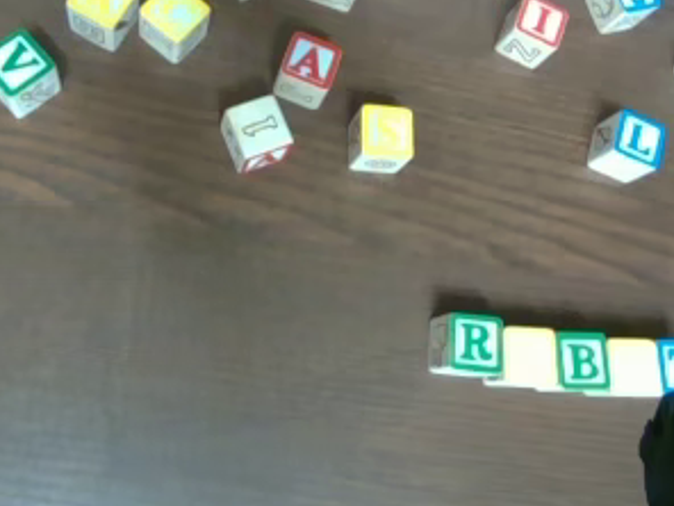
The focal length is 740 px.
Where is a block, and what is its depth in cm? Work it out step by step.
Location: (629, 137)
Edge pixels: (617, 180), (638, 115)
Apparent size = sqrt((638 - 617)^2 + (180 - 115)^2) = 68 px
Actual size: about 4.2 cm
Depth = focal length * actual size / apparent size = 740 * 4.2 / 68 = 45.7 cm
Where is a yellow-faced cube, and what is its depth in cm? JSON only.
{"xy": [174, 12], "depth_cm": 41.4}
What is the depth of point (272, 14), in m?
0.46
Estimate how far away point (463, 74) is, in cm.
46.9
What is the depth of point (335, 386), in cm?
39.9
